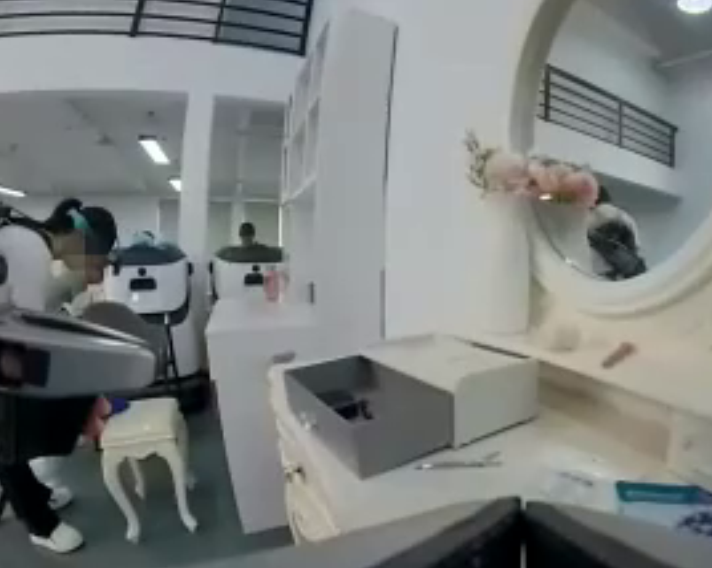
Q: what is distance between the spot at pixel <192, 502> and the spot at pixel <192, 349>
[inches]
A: 60.1 inches
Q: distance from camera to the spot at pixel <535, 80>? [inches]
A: 26.3 inches
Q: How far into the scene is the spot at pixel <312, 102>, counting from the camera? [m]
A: 1.587 meters
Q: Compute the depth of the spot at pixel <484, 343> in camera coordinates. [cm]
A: 59.1 centimeters
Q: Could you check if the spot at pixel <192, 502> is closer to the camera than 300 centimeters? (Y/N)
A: Y
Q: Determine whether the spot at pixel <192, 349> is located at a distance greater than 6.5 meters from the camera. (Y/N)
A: N
